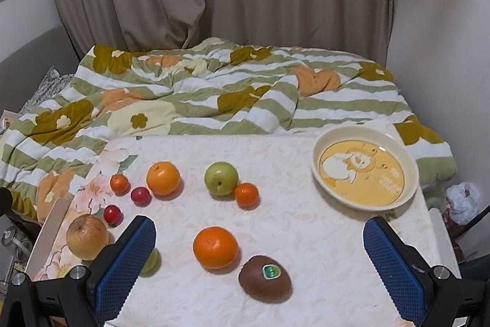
range to the bowl (millimeters) ... 418
the apple near (220, 179) vs the brown kiwi farther ... apple
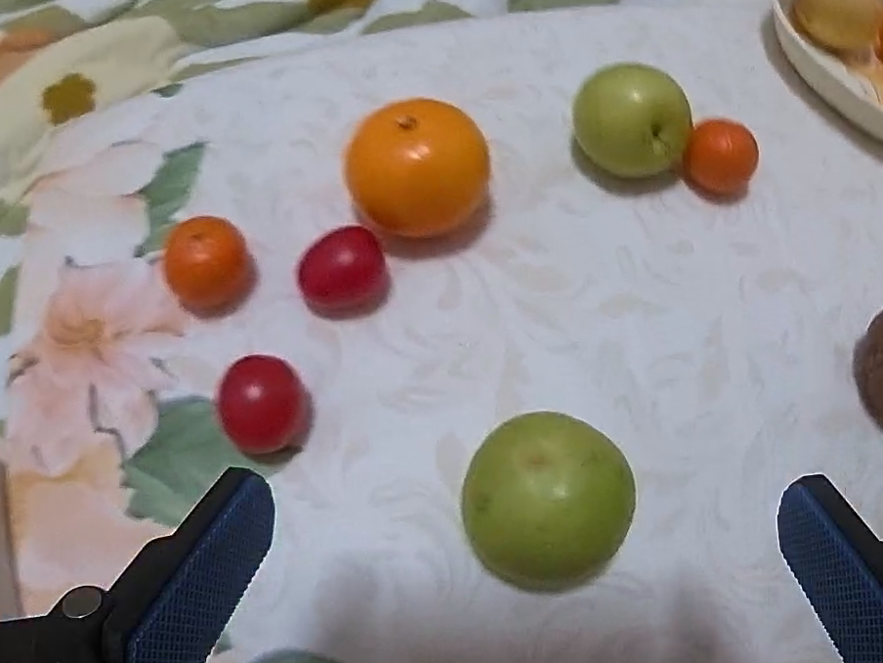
range to the orange near (416, 161) (millimeters) ... 215
